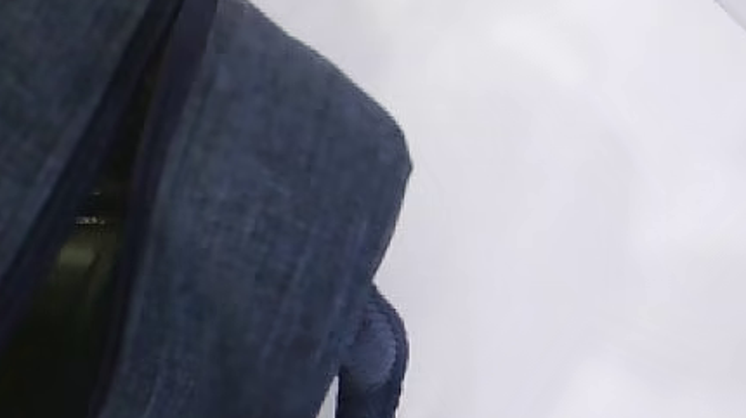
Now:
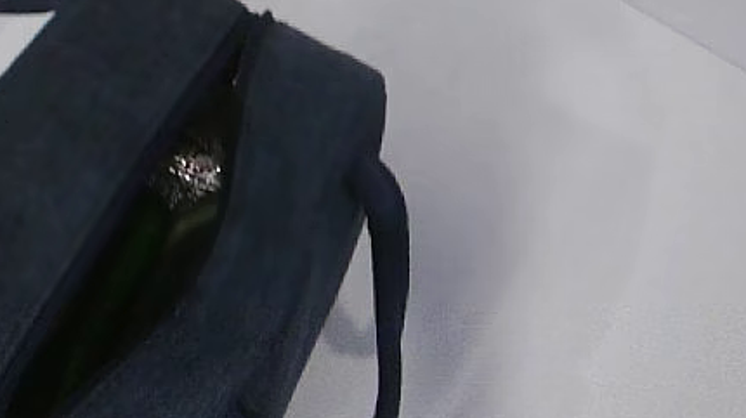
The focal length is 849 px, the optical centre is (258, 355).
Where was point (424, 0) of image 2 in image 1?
out of view
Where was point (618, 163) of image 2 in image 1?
[597, 168]
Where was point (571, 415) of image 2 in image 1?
out of view
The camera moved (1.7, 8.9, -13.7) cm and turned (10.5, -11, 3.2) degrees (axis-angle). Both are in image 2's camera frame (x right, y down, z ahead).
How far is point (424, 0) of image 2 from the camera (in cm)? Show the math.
Same point in image 1: out of view, so can't triangulate
Depth ≈ 53.1 cm
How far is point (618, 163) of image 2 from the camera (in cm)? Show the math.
Same point in image 1: (597, 168)
Lens distortion: small
Corrected for the turn = (597, 168) rotated by (-10.5, 11, -3.2) degrees = (784, 292)
Shift in x = 784 - 618 = 166 px
Pixels from centre = 784 - 258 = 526 px
Depth = (focal length * move right - pixels from centre * move ahead) / shift = (849 * 1.7 - 526 * (-13.7)) / 166 = (1443.3 - (-7206.2)) / 166 = 8649.5 / 166 = 52.1 cm
